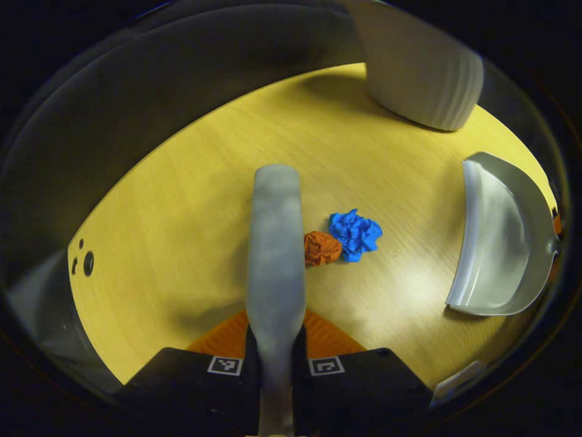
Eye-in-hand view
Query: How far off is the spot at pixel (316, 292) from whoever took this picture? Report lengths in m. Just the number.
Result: 0.147
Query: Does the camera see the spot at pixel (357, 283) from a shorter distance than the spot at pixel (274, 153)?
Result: yes
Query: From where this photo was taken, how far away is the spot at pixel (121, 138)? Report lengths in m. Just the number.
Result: 0.196
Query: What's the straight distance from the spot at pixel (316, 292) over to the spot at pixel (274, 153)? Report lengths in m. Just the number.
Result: 0.168
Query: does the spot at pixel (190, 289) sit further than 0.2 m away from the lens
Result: no
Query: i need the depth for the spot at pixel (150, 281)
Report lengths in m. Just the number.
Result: 0.165
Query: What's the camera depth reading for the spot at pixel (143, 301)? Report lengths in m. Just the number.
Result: 0.156
